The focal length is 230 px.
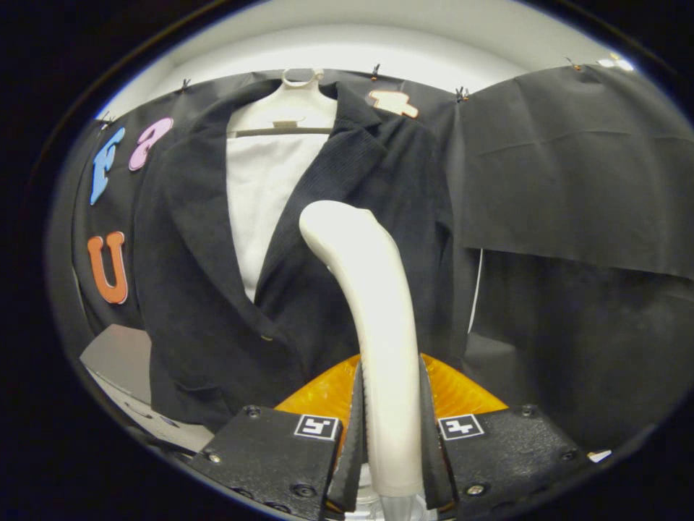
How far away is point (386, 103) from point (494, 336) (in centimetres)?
106.0

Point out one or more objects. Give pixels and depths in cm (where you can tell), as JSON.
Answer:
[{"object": "white shirt", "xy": [261, 195], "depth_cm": 20.1}, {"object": "grey counter", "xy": [117, 354]}, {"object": "white garment steamer", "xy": [381, 312], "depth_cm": 11.4}, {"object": "dark jacket", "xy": [398, 184], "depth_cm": 22.5}, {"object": "pale hanger", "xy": [290, 105]}]

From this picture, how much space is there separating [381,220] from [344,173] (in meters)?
0.063

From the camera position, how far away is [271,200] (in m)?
0.202

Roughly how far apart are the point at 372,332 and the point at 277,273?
4.74 inches

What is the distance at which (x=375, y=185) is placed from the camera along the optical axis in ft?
0.718

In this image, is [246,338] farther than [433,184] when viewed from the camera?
No

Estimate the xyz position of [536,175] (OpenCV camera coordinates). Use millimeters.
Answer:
(484, -270, 421)

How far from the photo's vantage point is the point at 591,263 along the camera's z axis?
0.937 ft

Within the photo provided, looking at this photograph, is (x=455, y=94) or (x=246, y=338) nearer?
(x=246, y=338)

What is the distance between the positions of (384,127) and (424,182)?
90mm

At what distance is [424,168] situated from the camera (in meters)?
0.237

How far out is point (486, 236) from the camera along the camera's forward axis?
2.070 ft

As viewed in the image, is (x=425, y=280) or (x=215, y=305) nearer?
(x=215, y=305)

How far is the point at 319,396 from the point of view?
0.298ft

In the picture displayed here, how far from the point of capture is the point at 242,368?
0.636 ft

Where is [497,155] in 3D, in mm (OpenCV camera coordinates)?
(453, -395, 551)

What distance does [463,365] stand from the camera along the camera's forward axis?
0.771m
